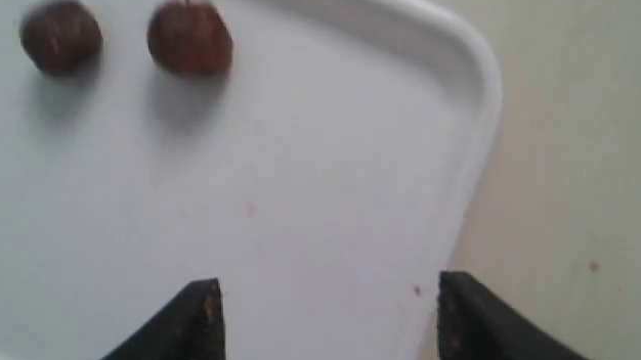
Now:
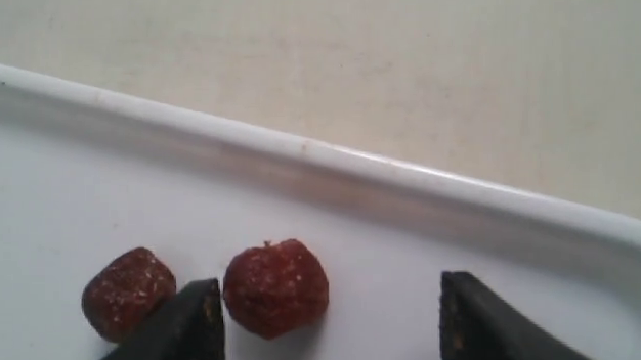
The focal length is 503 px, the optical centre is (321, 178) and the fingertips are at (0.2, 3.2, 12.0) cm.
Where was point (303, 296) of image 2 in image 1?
[214, 41]
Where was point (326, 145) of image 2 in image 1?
out of view
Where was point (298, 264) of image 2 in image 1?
[210, 19]
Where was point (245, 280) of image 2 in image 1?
[167, 22]
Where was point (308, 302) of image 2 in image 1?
[217, 48]
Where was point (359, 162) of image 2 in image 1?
out of view
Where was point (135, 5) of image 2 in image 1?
out of view
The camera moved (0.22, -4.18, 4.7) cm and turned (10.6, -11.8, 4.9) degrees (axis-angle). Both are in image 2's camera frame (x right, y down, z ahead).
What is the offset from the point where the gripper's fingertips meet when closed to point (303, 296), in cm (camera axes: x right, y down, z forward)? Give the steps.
Same point in image 1: (214, 41)
Lens distortion: small
Without the rotation = (214, 41) rotated by (-10.6, 11.8, -4.9) degrees = (314, 144)
Parallax in y = 144 - 296 = -152 px
Pixels from centre = 144 - 178 = -34 px
Depth = (focal length * move down - pixels from centre * move ahead) / parallax = (503 * (-4.18) - (-34) * 4.7) / (-152) = (-2102.54 - (-159.8)) / (-152) = -1942.74 / (-152) = 12.8 cm
Right of the camera = (x - centre x) * depth / focal length = (303 - 321) * 12.8 / 503 = -0.5 cm
Down from the camera = (y - centre y) * depth / focal length = (296 - 178) * 12.8 / 503 = 3.0 cm
Offset = (right, down, depth) - fingertips = (-0.5, 3.0, 12.8) - (0.2, 3.2, 12.0) = (-0.7, -0.2, 0.8) cm
Between the fingers? maybe
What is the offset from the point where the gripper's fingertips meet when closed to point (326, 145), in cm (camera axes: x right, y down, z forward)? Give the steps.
Same point in image 1: out of view, so can't triangulate
Depth by eye: about 14.6 cm
Right of the camera = (x - centre x) * depth / focal length = (326 - 321) * 14.6 / 503 = 0.1 cm
Down from the camera = (y - centre y) * depth / focal length = (145 - 178) * 14.6 / 503 = -1.0 cm
Offset = (right, down, depth) - fingertips = (0.1, -1.0, 14.6) - (0.2, 3.2, 12.0) = (-0.1, -4.2, 2.6) cm
Between the fingers? no
